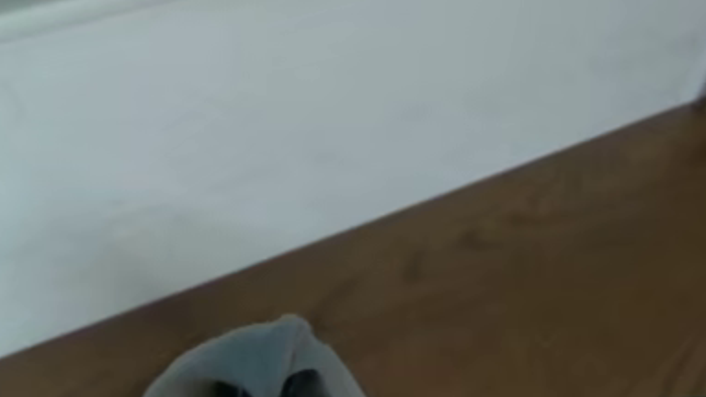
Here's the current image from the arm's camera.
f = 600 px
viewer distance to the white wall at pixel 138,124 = 51 centimeters
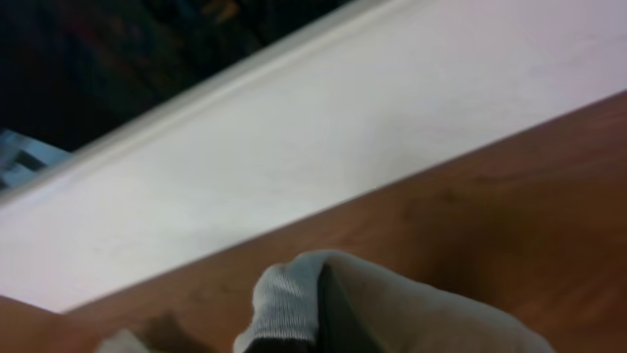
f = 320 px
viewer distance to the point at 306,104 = 56 centimeters
